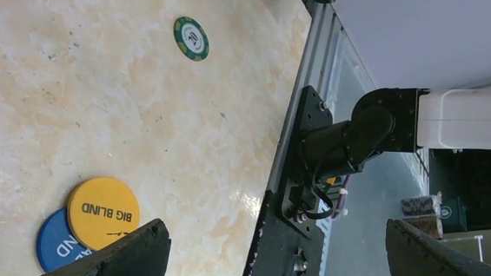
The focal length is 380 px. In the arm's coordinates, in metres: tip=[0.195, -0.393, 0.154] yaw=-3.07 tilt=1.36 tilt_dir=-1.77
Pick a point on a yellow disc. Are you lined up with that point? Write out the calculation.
Yellow disc: at (102, 201)
Where the gripper would land if lowered straight down: (98, 261)
Error right in the image ≈ -0.007 m
Error up in the image ≈ 0.036 m
Image right, in the arm's axes = (cos(yaw), sin(yaw)) = (cos(-3.07), sin(-3.07)) = (-0.997, -0.072)
Image up, in the arm's axes = (-sin(yaw), cos(yaw)) = (0.072, -0.997)
Move = error right × image right + error up × image up = -0.007 × (-0.997, -0.072) + 0.036 × (0.072, -0.997) = (0.010, -0.035) m
Goal = tip + move = (0.195, -0.393) + (0.010, -0.035) = (0.205, -0.428) m
Distance to move = √(0.010² + (-0.035)²) = 0.036 m
Lined up (within 0.02 m)? 0.036 ≥ 0.02, so no
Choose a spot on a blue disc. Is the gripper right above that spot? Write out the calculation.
Blue disc: at (62, 250)
Where the gripper would land if lowered straight down: (98, 261)
Error right in the image ≈ -0.024 m
Error up in the image ≈ 0.003 m
Image right, in the arm's axes = (cos(yaw), sin(yaw)) = (cos(-3.07), sin(-3.07)) = (-0.997, -0.072)
Image up, in the arm's axes = (-sin(yaw), cos(yaw)) = (0.072, -0.997)
Move = error right × image right + error up × image up = -0.024 × (-0.997, -0.072) + 0.003 × (0.072, -0.997) = (0.024, -0.001) m
Goal = tip + move = (0.195, -0.393) + (0.024, -0.001) = (0.219, -0.394) m
Distance to move = √(0.024² + (-0.001)²) = 0.024 m
Lined up (within 0.02 m)? 0.024 ≥ 0.02, so no
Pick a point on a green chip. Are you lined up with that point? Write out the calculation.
Green chip: at (189, 35)
Where the gripper would land if lowered straight down: (98, 261)
Error right in the image ≈ 0.046 m
Error up in the image ≈ 0.206 m
Image right, in the arm's axes = (cos(yaw), sin(yaw)) = (cos(-3.07), sin(-3.07)) = (-0.997, -0.072)
Image up, in the arm's axes = (-sin(yaw), cos(yaw)) = (0.072, -0.997)
Move = error right × image right + error up × image up = 0.046 × (-0.997, -0.072) + 0.206 × (0.072, -0.997) = (-0.031, -0.209) m
Goal = tip + move = (0.195, -0.393) + (-0.031, -0.209) = (0.164, -0.602) m
Distance to move = √((-0.031)² + (-0.209)²) = 0.211 m
Lined up (within 0.02 m)? 0.211 ≥ 0.02, so no
